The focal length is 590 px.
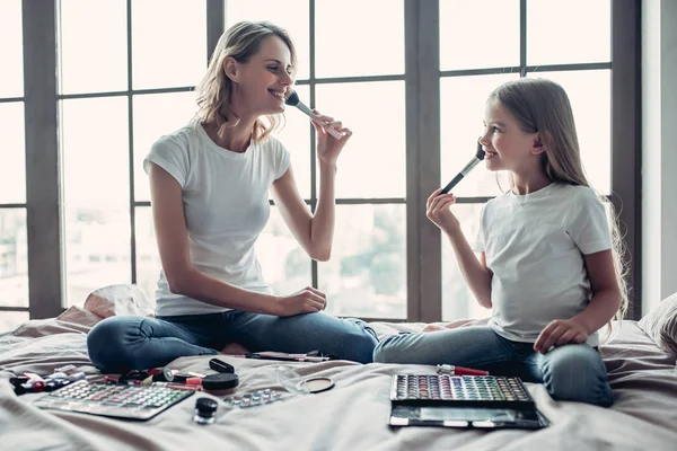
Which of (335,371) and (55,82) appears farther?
(55,82)

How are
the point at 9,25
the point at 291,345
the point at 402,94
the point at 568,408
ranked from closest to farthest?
the point at 568,408 < the point at 291,345 < the point at 402,94 < the point at 9,25

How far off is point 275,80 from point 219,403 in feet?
2.81

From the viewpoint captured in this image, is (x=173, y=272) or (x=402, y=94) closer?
(x=173, y=272)

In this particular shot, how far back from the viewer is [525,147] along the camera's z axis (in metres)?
1.26

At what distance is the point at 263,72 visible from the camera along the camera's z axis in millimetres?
1471

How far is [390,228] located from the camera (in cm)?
200

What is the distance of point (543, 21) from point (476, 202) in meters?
0.60

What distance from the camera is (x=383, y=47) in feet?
6.53

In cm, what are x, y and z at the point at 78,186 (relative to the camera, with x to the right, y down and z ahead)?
(-99, -15, 226)

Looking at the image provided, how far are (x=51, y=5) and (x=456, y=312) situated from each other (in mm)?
1866

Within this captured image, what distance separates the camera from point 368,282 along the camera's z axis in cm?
206

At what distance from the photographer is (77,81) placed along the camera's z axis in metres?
2.26

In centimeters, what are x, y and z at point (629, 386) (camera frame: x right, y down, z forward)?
(49, 27, 99)

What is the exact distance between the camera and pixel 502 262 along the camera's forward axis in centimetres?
126

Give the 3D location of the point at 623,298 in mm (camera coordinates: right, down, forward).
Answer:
(626, 160, 1303)

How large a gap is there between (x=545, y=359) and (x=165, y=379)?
0.67 meters

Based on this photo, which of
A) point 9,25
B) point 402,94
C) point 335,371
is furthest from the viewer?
point 9,25

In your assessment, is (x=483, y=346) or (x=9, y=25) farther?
(x=9, y=25)

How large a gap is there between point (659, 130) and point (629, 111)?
0.18 metres

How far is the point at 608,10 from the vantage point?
1825mm

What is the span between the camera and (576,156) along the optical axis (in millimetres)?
1247

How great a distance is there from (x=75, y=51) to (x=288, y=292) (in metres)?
1.24
